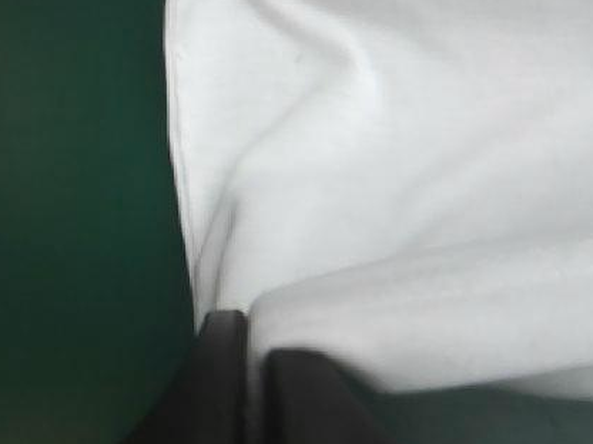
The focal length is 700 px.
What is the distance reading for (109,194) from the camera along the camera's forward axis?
0.822 ft

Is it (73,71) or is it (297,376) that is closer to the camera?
(297,376)

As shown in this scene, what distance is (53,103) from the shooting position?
261mm

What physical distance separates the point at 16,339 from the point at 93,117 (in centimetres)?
8.4

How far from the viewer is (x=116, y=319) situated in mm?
238

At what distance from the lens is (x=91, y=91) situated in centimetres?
26.2

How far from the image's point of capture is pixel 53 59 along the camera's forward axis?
26.6 cm

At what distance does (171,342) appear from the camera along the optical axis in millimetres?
235

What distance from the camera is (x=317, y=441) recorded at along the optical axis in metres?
0.080

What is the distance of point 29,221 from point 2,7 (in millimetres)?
92

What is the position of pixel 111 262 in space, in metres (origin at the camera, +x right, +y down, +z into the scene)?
(-0.064, 0.014, 0.244)

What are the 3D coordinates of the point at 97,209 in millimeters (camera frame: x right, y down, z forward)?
(-71, -4, 249)

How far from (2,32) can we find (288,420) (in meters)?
0.240

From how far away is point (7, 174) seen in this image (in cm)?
25.4

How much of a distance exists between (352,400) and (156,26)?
0.694 feet

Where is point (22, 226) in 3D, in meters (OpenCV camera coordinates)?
(-0.098, 0.002, 0.248)

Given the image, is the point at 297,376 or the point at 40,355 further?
the point at 40,355

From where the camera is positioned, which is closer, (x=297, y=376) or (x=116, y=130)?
(x=297, y=376)

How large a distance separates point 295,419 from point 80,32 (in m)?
0.225

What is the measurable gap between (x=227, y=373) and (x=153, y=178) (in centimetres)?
16.6

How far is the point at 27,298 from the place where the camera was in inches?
9.47
